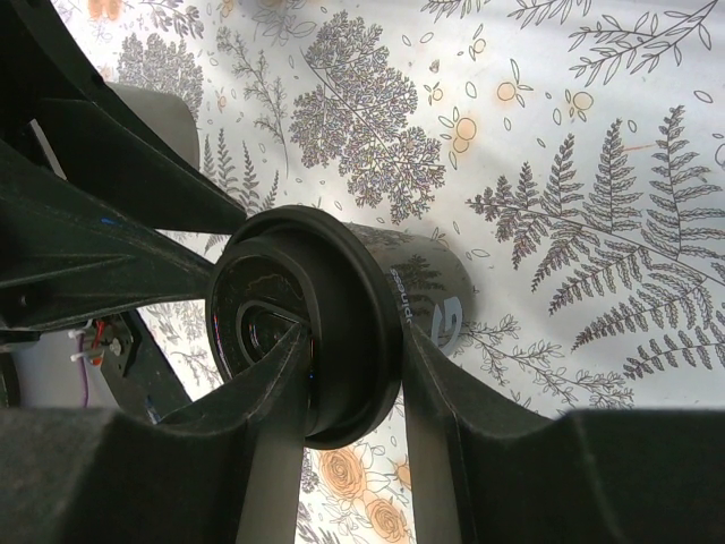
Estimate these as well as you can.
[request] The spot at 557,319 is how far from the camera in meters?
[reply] about 0.198 m
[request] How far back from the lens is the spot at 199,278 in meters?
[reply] about 0.172 m
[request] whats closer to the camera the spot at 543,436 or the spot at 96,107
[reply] the spot at 543,436
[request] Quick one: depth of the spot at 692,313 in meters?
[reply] about 0.166 m
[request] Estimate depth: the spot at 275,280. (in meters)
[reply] about 0.154 m
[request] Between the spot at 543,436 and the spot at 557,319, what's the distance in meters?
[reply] about 0.179 m
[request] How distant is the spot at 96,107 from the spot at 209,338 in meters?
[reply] about 0.098 m
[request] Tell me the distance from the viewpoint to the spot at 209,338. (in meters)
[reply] about 0.177 m
